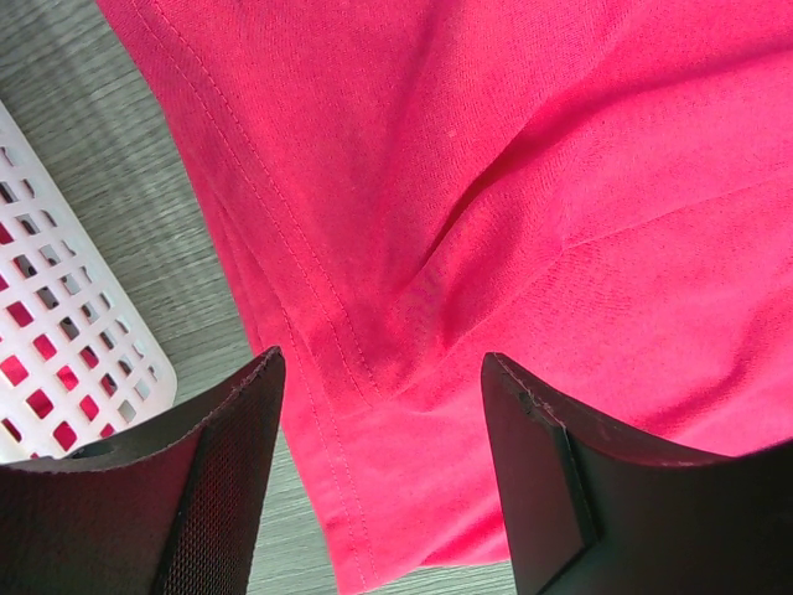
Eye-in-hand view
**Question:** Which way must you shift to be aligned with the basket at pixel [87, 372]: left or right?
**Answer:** Left.

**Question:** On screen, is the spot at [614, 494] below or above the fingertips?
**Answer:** Below.

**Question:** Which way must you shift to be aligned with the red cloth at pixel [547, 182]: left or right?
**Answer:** Right.

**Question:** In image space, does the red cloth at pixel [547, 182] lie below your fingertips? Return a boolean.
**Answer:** False.

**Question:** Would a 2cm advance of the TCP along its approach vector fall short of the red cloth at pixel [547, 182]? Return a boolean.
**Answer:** True

